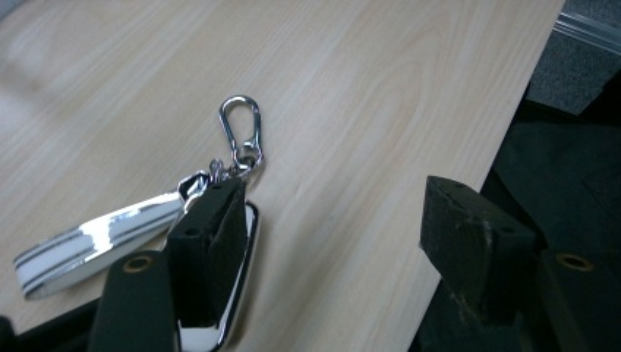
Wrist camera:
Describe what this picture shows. An open black gripper is above a light wood-grain table, where a keychain with a shiny metal clip, a white and silver strap and a white object with a dark, shiny edge lies at the left.
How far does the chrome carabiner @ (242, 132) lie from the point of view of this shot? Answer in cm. 17.3
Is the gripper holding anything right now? No, its jaws are open and nothing is gripped between them.
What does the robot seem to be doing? It may be getting ready to pick up the keychain from the table, though the photo alone doesn't make this certain.
